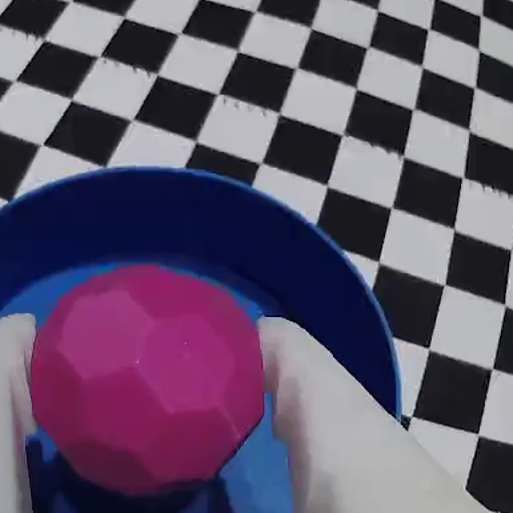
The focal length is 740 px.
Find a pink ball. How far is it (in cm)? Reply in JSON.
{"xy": [145, 376], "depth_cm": 9.9}
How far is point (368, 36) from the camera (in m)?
0.240
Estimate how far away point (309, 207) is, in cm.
20.3
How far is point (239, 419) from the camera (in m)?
0.103
